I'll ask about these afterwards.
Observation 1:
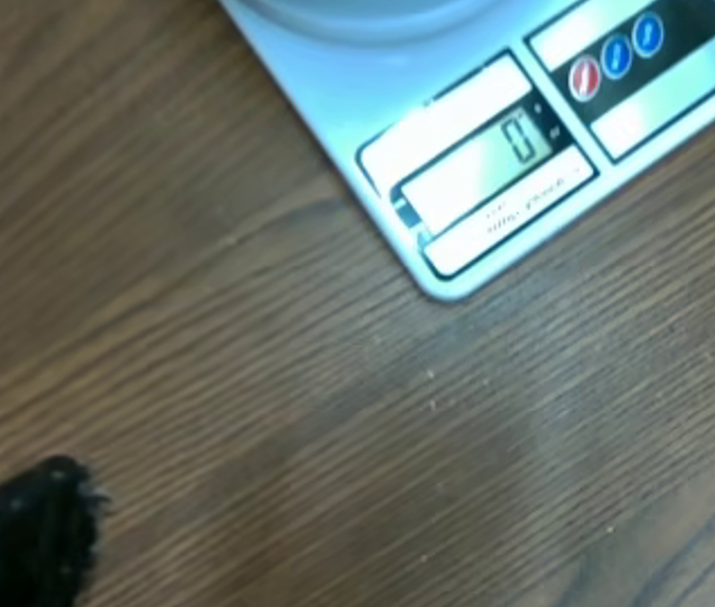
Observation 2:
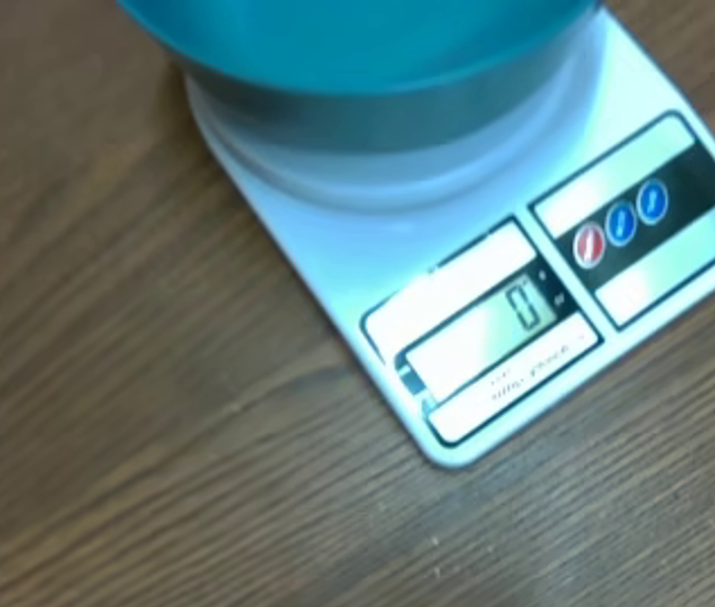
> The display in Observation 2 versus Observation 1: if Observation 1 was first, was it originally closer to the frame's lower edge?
no
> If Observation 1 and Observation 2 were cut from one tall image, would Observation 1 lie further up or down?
down
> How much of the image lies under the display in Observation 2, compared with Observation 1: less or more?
less
